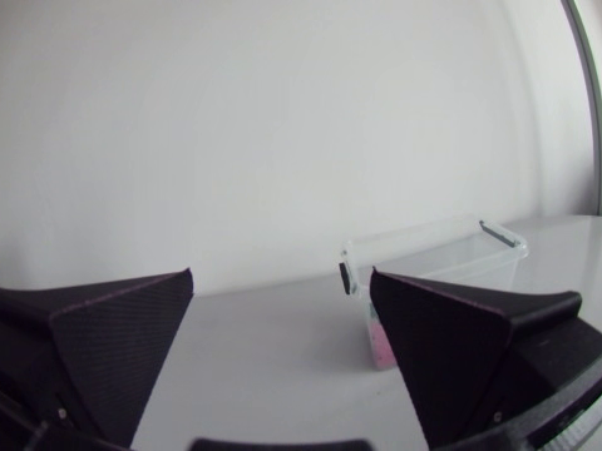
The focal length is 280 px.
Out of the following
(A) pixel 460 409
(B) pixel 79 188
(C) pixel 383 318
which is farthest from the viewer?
(B) pixel 79 188

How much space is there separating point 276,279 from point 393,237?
39.5cm

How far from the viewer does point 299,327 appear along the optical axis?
1.885 feet

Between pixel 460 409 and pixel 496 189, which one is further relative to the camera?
pixel 496 189

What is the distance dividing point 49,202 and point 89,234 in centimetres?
20.6

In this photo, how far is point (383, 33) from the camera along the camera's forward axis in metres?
0.63

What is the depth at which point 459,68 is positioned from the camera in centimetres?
66.3

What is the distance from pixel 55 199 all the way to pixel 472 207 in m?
1.34

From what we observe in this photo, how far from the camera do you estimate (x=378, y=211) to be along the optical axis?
0.76 metres

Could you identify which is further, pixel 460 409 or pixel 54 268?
pixel 54 268

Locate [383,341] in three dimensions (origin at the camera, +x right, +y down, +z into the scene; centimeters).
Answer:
(12.3, 17.3, 38.6)

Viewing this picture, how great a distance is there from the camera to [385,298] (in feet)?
0.31

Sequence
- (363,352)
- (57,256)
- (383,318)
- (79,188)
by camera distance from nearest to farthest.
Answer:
(383,318), (363,352), (79,188), (57,256)

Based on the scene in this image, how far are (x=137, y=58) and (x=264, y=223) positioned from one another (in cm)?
59.4

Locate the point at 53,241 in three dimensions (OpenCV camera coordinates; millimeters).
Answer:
(-846, 74, 704)

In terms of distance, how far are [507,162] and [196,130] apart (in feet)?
3.17

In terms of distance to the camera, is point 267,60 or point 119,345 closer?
point 119,345

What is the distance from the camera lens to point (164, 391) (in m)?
0.41

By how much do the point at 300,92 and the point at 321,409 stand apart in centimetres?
67.8

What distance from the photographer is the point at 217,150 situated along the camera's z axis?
0.68 m

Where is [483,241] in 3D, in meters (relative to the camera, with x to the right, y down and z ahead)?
(0.347, 0.036, 0.460)

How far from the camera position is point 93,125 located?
0.63 metres

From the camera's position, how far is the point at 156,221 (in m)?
0.72
